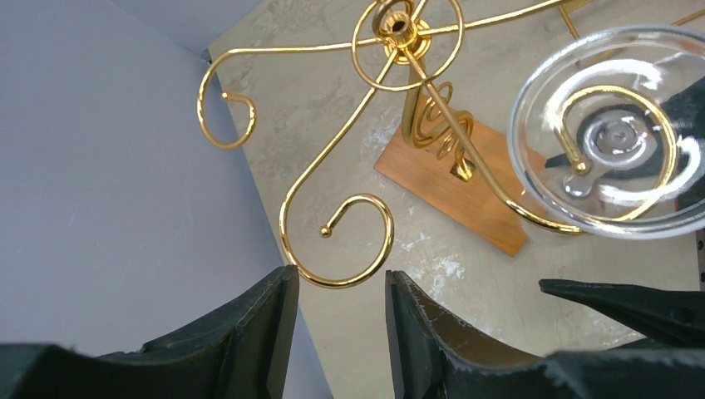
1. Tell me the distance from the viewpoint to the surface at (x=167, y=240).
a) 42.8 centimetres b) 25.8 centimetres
a
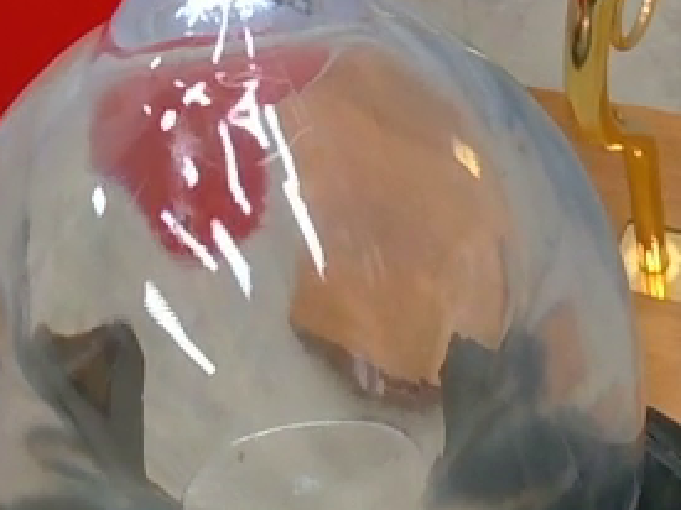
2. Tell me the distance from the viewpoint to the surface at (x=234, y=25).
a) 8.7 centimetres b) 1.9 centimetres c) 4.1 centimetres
a
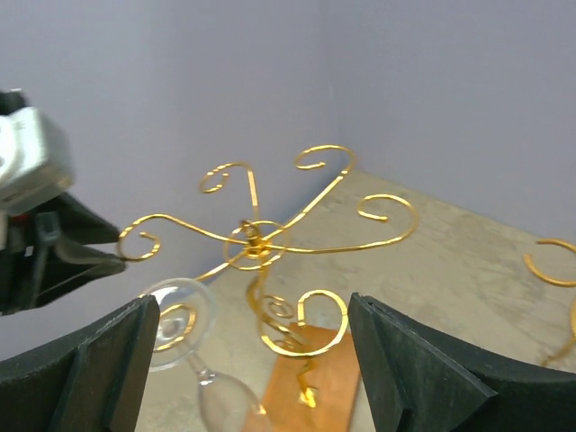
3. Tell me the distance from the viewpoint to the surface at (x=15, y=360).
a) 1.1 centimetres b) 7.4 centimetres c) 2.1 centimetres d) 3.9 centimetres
b
